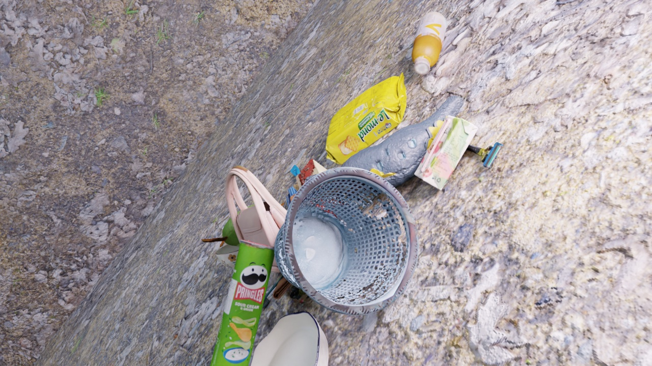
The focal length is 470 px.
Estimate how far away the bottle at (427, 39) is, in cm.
111.6
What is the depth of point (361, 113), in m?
1.116
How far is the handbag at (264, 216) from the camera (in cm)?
98.9
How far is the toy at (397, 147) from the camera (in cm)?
90.4
